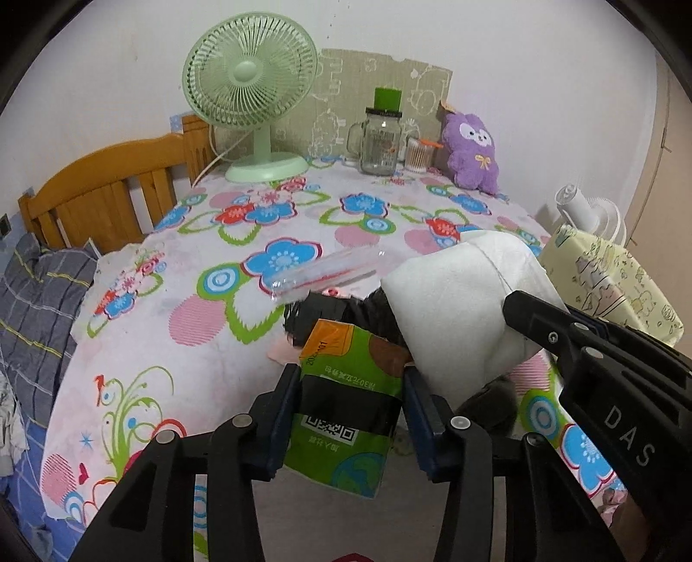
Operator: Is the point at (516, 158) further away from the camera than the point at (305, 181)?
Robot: Yes.
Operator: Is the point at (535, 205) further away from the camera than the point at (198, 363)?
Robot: Yes.
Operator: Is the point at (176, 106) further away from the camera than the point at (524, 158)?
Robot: No.
